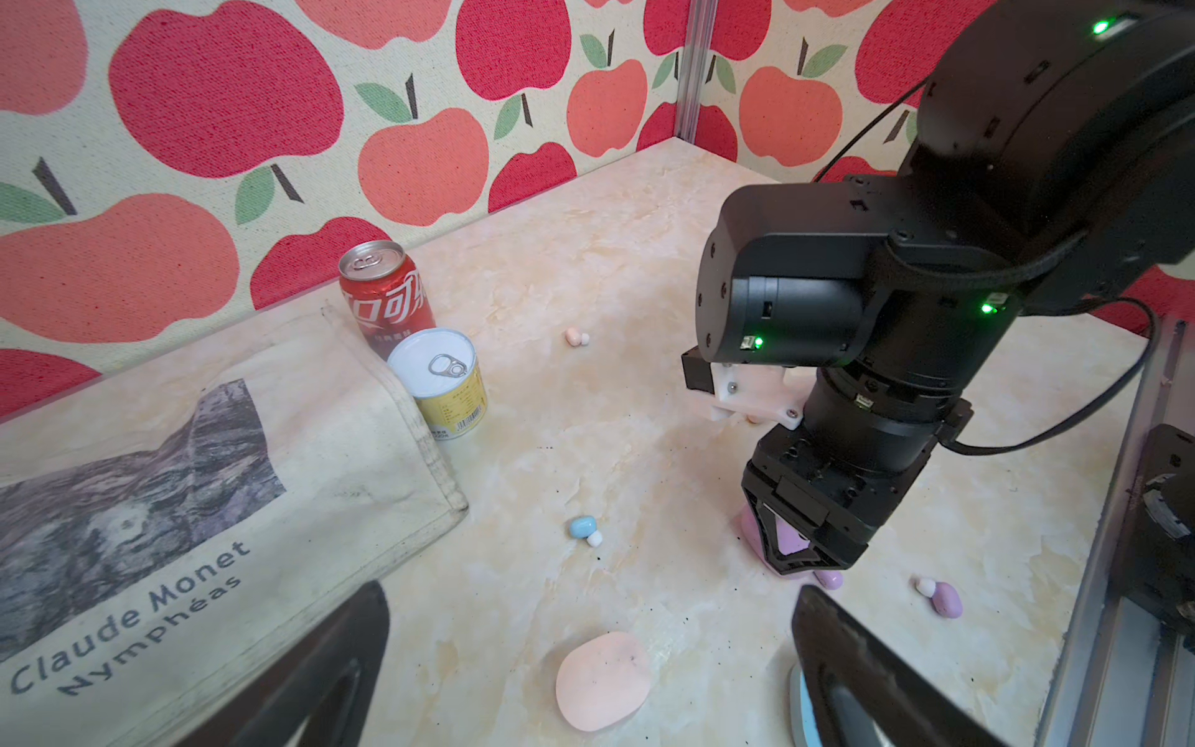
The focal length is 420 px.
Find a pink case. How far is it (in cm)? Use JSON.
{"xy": [601, 679], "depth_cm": 24.8}
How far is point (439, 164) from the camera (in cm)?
58.6
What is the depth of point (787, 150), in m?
0.74
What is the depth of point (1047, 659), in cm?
27.8
